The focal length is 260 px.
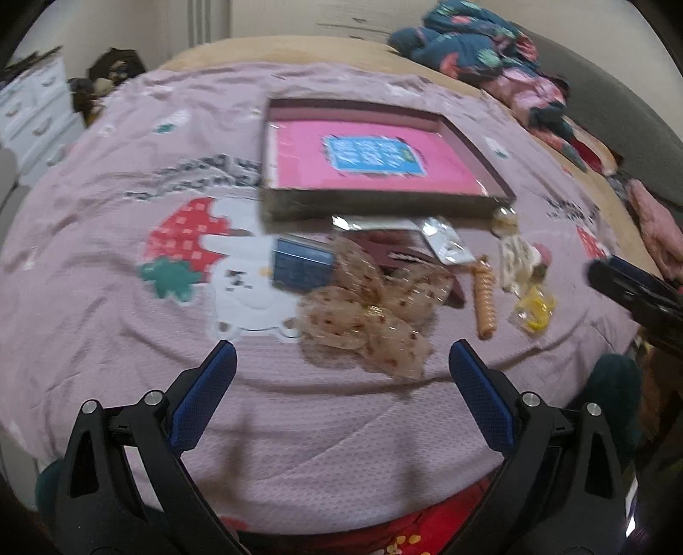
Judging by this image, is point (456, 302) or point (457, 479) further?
point (456, 302)

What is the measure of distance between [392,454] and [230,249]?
203mm

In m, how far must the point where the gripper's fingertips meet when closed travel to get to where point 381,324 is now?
0.040

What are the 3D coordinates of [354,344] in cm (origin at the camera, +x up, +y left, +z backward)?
(-4.5, -0.8, -16.2)

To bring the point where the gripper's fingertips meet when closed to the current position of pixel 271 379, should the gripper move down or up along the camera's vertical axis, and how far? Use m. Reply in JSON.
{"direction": "down", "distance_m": 0.034}

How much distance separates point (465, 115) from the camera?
1.625 ft

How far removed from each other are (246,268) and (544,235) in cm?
38.4

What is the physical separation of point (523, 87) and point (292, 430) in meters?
1.246

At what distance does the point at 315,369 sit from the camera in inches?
6.47

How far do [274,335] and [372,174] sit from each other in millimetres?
217

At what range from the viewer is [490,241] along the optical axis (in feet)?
0.887

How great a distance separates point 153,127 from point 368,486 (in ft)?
1.691

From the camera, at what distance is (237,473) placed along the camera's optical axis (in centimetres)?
11.9

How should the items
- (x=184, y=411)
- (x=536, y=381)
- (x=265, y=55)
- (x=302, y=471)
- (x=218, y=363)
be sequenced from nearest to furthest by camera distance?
(x=184, y=411) → (x=218, y=363) → (x=302, y=471) → (x=536, y=381) → (x=265, y=55)

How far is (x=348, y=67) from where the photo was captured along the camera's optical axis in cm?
52.8

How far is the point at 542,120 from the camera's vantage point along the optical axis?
611 millimetres

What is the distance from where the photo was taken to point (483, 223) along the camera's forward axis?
28.8 cm

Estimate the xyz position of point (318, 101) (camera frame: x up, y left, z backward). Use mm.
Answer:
(261, 34, -340)

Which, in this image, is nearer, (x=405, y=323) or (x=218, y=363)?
(x=218, y=363)

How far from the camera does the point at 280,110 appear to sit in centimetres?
33.4

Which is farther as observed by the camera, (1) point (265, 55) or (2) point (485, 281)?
(1) point (265, 55)

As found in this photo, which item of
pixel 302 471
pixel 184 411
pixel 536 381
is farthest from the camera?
pixel 536 381

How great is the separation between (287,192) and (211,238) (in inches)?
3.09

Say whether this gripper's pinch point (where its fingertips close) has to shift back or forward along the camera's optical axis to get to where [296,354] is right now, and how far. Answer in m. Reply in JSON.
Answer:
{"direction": "forward", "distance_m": 0.038}

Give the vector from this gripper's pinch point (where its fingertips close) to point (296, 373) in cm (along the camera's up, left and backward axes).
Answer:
(-3.1, 2.9, -3.0)

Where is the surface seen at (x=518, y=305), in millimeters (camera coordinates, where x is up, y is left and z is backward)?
(-33, -178, -220)

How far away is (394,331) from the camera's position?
0.158 meters
